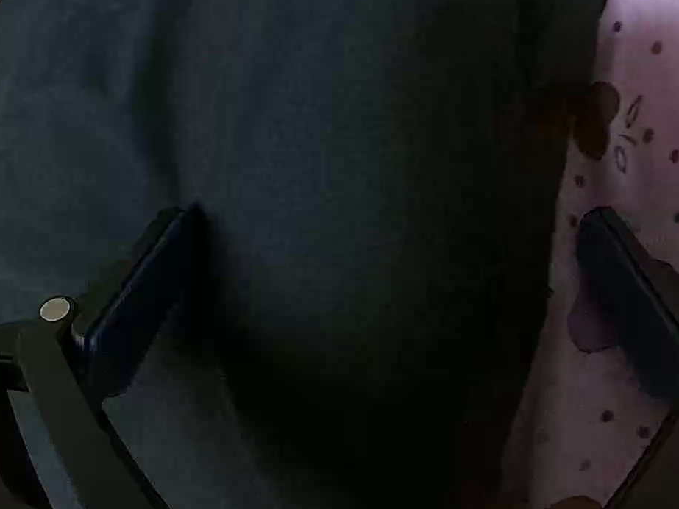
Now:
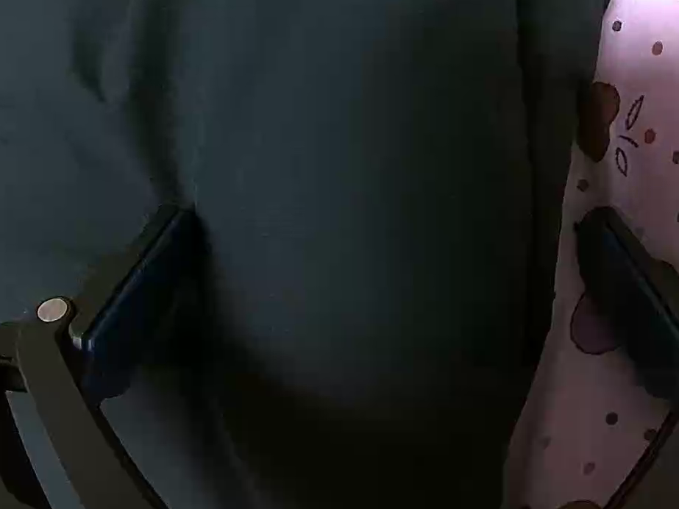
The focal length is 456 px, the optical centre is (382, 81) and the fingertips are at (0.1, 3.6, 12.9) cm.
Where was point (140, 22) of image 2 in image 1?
[150, 27]
